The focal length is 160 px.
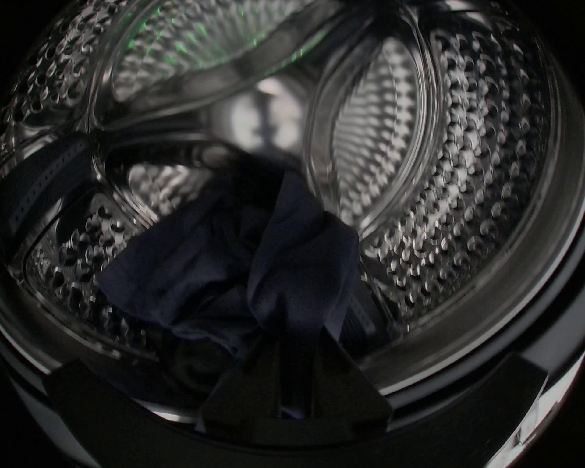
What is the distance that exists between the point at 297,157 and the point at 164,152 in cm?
15.9

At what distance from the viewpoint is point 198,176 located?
17.8cm

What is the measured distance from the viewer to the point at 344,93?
12.4 cm

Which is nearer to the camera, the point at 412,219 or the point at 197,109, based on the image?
the point at 197,109

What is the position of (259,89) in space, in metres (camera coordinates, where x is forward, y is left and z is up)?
(0.112, 0.030, 0.132)

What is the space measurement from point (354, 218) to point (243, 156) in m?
0.208

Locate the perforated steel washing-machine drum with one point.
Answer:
[463,152]

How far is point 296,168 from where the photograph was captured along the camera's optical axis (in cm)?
17.5

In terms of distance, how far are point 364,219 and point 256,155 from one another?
0.219 metres

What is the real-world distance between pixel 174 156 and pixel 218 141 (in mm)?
62

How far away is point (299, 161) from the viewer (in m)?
0.170

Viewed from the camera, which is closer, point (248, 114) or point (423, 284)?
point (248, 114)

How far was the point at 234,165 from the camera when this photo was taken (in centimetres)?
16.6

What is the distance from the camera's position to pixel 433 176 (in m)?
0.190

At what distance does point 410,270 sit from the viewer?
8.17 inches

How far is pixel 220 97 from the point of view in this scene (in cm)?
11.0

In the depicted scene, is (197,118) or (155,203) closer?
(197,118)

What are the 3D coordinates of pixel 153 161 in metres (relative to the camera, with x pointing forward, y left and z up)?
(0.148, 0.174, 0.092)
